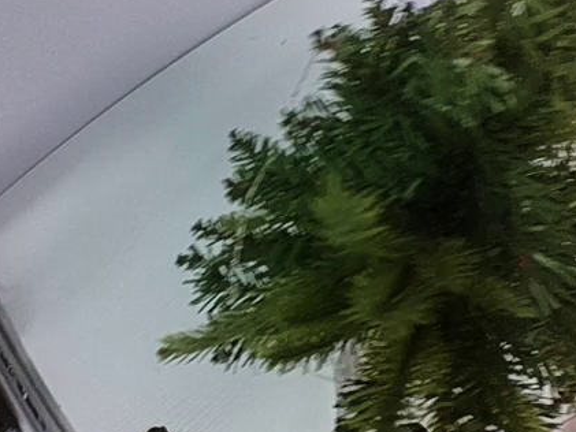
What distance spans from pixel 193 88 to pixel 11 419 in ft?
1.526

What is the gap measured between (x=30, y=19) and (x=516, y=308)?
1.751ft

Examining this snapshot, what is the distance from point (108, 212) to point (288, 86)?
10.87 inches

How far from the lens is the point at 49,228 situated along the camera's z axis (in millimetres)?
523

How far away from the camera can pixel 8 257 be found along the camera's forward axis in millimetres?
508

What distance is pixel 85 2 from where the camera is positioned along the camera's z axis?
18.85 inches

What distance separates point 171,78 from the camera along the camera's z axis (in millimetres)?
624

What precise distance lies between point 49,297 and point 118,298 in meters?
0.088

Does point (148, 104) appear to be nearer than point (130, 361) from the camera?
No

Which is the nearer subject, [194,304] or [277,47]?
[194,304]

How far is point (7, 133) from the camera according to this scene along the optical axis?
0.512 meters

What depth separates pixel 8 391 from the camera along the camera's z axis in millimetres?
421

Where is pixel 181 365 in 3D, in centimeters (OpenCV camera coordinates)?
(-10.4, 14.6, 43.5)

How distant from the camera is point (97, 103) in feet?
1.945

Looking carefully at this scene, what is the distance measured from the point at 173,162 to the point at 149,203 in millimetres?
60

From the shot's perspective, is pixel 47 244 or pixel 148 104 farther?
pixel 148 104

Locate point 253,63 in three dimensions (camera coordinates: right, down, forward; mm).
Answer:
(-47, -210, 625)

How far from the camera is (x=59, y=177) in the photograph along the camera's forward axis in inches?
21.99

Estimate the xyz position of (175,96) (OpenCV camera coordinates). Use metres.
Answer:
(-0.151, -0.160, 0.606)

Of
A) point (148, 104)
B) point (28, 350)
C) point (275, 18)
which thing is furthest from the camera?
point (275, 18)

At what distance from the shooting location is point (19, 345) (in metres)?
0.455

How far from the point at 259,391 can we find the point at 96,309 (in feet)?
0.642

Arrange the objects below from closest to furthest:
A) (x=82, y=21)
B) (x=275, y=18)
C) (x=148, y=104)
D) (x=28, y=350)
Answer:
(x=28, y=350)
(x=82, y=21)
(x=148, y=104)
(x=275, y=18)
